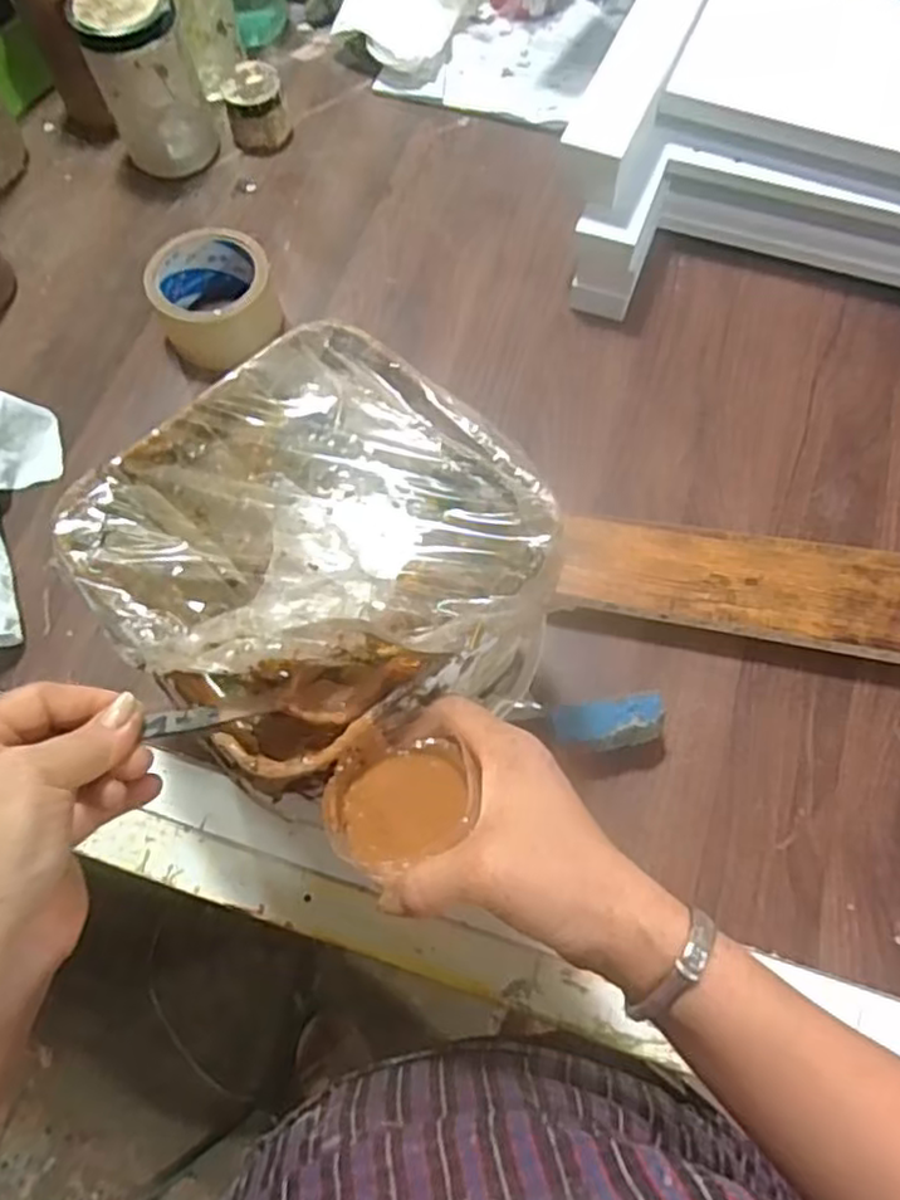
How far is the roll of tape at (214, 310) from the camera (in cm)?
65.0
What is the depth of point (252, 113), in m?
0.72
